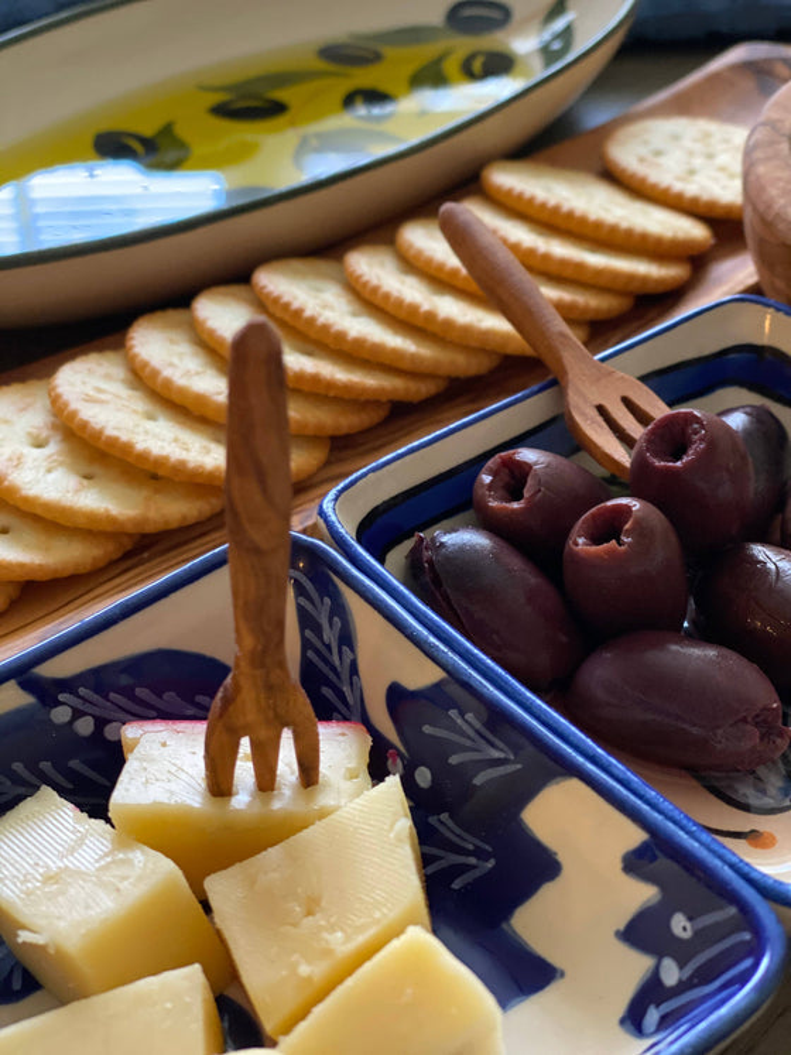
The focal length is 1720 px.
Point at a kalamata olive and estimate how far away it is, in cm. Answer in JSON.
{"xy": [680, 704], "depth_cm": 21.8}
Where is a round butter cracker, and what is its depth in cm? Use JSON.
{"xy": [208, 379], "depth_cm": 29.7}
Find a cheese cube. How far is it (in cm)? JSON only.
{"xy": [319, 904], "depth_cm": 19.3}
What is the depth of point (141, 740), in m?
0.213
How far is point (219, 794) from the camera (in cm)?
20.7
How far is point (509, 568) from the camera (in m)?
0.233
